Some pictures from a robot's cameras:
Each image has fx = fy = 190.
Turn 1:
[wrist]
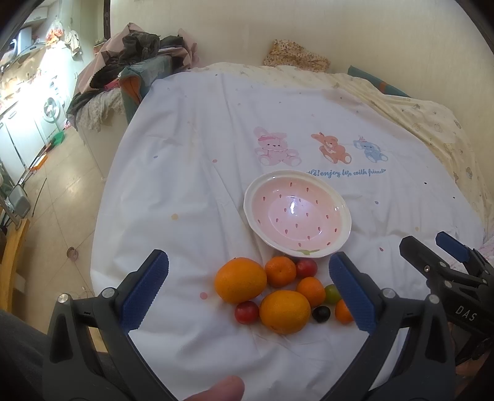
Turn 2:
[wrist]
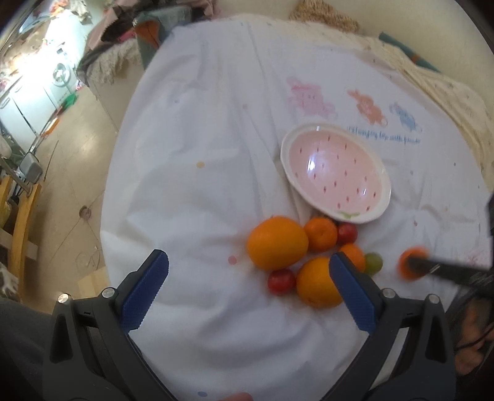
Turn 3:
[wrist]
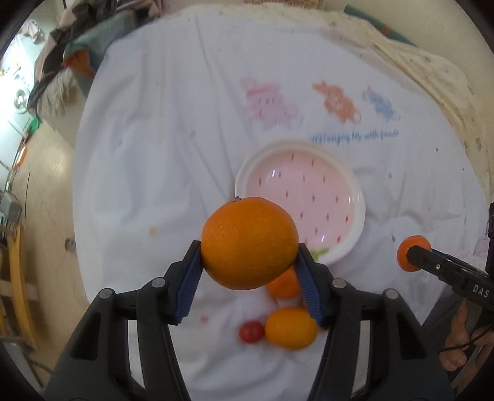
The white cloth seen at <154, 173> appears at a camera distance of 24.7 cm.
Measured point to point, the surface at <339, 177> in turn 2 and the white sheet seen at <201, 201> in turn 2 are 21.9 cm apart.
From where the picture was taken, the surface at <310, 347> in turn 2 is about 14.5 cm away.
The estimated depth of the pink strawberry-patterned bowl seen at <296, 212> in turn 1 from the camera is 34.3 cm.
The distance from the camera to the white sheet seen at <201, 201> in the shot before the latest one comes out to 22.0 cm.
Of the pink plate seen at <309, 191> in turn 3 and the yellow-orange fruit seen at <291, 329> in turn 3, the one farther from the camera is the pink plate.
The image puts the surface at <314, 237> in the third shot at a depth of 25.4 cm.
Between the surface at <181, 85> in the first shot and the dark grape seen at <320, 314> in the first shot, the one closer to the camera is the dark grape seen at <320, 314> in the first shot.
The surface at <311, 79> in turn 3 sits 38.4 cm from the camera.
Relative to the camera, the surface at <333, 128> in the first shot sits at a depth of 56.6 cm.
